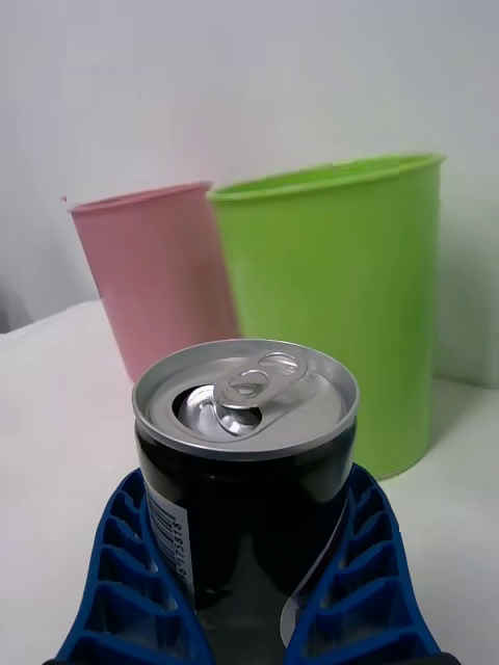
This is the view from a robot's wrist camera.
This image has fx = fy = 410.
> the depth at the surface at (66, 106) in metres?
0.655 meters.
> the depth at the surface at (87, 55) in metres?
0.567 meters.
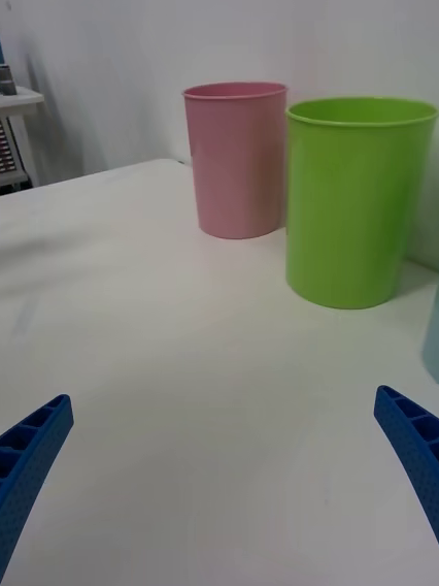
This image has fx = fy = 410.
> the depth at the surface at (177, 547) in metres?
0.285 meters.
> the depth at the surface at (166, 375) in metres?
0.427 meters.
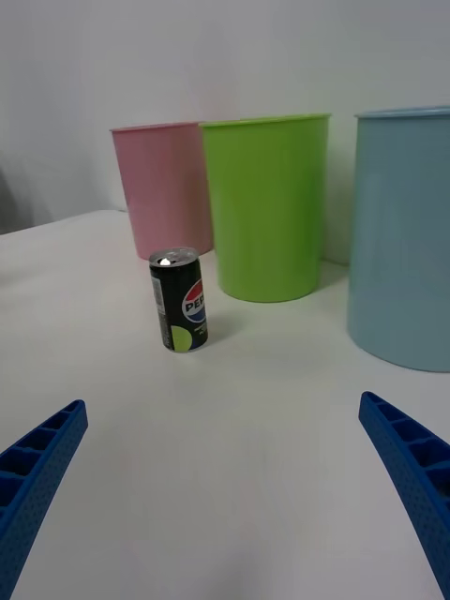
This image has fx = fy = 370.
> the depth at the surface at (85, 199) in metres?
1.164 meters.
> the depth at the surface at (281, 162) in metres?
0.408 meters.
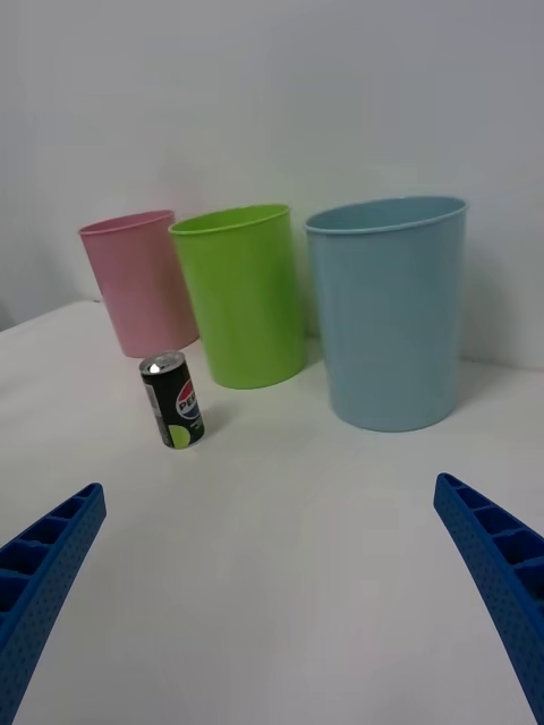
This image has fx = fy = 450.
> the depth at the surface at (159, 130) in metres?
0.735 meters.
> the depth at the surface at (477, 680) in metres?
0.264 meters.
